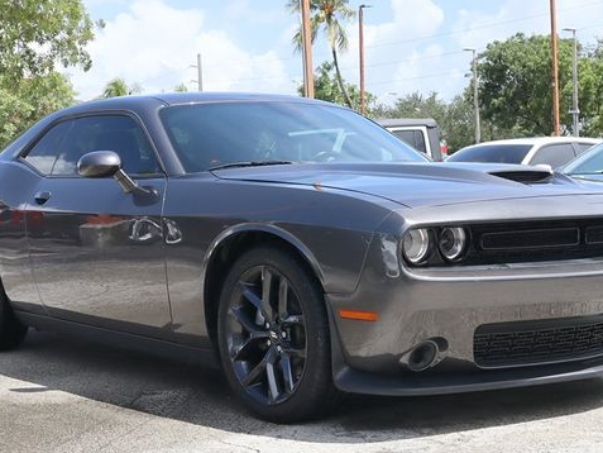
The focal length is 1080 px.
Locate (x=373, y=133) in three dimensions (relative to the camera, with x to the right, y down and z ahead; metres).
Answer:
(0.38, -0.49, 5.76)

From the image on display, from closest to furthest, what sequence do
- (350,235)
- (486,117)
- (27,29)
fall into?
(350,235)
(27,29)
(486,117)

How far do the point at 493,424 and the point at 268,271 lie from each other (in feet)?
3.56

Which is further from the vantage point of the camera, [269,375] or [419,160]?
[419,160]

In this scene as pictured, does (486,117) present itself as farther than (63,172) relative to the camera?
Yes

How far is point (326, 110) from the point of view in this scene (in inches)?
228

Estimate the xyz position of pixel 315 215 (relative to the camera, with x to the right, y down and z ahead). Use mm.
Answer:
(54, -41, 4185)

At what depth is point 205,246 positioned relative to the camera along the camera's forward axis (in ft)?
15.2

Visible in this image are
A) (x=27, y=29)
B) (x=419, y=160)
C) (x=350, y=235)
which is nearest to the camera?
(x=350, y=235)

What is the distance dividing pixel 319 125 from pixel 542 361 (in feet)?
5.99

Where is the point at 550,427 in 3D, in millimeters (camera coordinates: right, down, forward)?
(969, 779, 4190)

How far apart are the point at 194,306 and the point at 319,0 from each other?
3987 cm

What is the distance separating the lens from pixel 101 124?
577 cm

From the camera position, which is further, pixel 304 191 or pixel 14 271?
pixel 14 271

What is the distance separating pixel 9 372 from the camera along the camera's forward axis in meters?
5.98

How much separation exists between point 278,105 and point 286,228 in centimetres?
151

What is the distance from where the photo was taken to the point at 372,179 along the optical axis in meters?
4.51

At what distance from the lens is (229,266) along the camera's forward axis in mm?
4660

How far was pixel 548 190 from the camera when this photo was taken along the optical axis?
4.42 m

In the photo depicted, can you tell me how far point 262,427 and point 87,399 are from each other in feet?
3.81

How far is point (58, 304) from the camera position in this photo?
5.75 m

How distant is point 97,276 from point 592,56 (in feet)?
245

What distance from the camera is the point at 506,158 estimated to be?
13.3 meters
